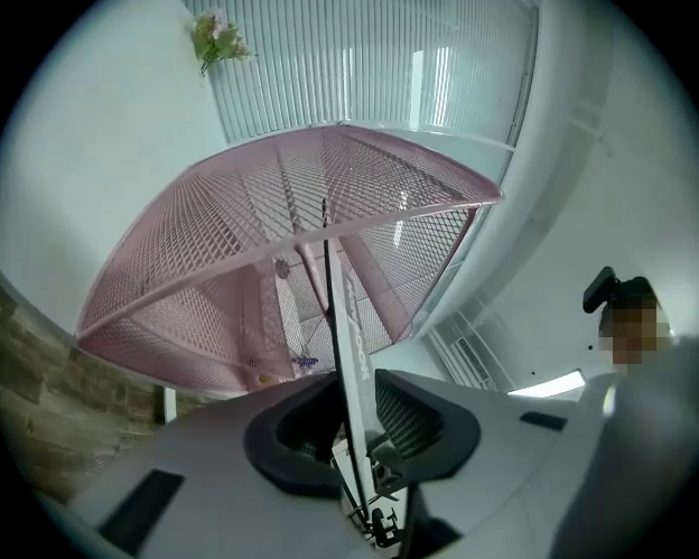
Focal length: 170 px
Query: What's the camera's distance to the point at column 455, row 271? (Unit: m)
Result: 1.529
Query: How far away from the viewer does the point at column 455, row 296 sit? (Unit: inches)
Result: 78.3
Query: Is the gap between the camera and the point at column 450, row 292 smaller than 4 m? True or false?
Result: True.
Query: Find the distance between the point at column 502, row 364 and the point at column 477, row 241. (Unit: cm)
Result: 220.6
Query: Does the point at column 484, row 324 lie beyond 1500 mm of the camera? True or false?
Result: True.
